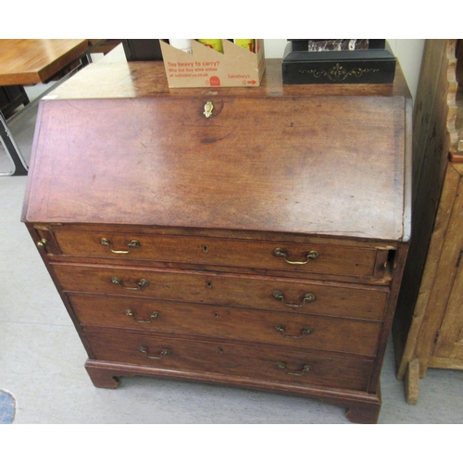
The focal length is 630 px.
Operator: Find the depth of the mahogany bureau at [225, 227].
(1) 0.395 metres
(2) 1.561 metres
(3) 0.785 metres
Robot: (2) 1.561 metres
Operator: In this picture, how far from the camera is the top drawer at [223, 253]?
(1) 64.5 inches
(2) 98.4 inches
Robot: (1) 64.5 inches
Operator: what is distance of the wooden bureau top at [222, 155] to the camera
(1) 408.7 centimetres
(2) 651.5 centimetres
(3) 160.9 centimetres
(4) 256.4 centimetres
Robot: (3) 160.9 centimetres
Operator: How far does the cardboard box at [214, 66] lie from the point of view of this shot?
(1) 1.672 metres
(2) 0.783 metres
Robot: (1) 1.672 metres
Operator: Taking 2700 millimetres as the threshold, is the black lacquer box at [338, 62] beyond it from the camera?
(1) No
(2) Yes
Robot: (1) No
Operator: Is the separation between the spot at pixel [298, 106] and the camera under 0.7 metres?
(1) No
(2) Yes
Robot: (1) No
